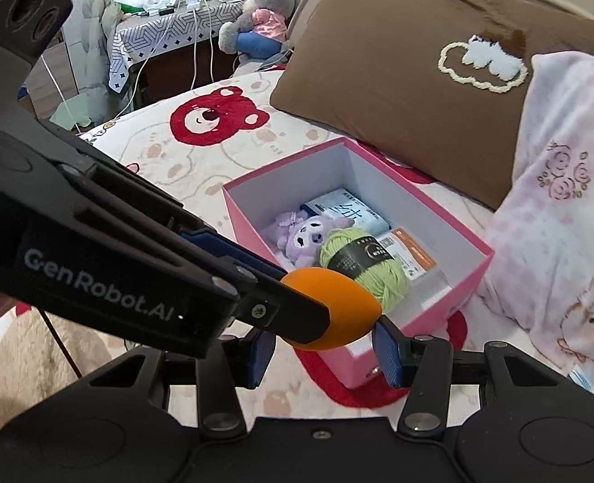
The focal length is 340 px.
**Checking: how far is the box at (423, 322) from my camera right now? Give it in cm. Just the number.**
31.8

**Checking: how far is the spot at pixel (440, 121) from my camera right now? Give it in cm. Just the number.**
48.7

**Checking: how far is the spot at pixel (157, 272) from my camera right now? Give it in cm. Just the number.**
6.3

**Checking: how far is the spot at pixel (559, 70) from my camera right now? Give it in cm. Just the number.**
29.8

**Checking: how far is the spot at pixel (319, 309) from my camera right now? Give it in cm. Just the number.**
12.8

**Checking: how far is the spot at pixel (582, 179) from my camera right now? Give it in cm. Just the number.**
29.3

